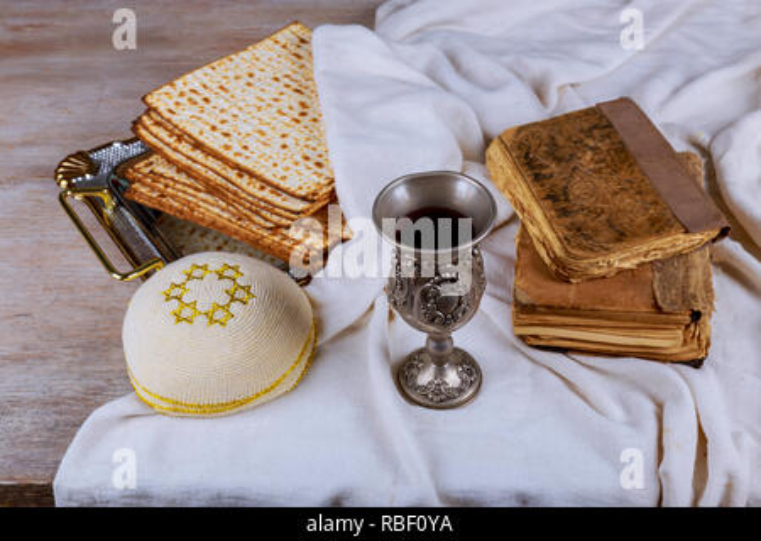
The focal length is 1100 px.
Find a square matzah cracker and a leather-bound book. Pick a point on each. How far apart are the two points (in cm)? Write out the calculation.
Square matzah cracker: at (257, 114), depth ≈ 93.9 cm
Leather-bound book: at (602, 191), depth ≈ 78.4 cm
Gap in the image plane ≈ 27.5 cm
Depth gap = 93.9 - 78.4 = 15.5 cm
Distance = √(gap in the image plane² + depth gap²) = √(27.5² + 15.5²) = 31.6 cm
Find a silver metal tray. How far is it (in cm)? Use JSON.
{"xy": [132, 217], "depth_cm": 89.1}
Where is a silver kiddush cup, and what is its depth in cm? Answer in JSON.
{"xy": [437, 276], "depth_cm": 68.6}
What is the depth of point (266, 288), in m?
0.751
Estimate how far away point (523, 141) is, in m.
0.842
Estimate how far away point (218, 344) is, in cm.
71.9
